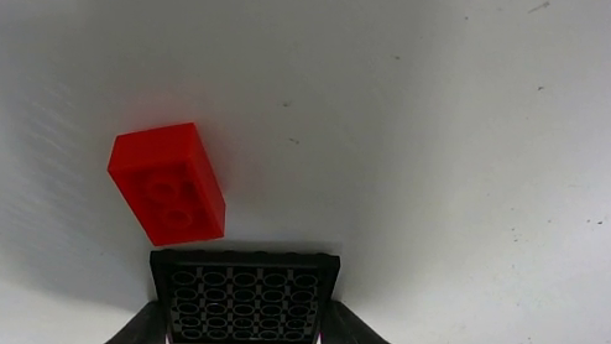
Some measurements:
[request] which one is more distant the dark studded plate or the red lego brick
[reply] the dark studded plate
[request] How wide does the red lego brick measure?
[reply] 1.7 centimetres
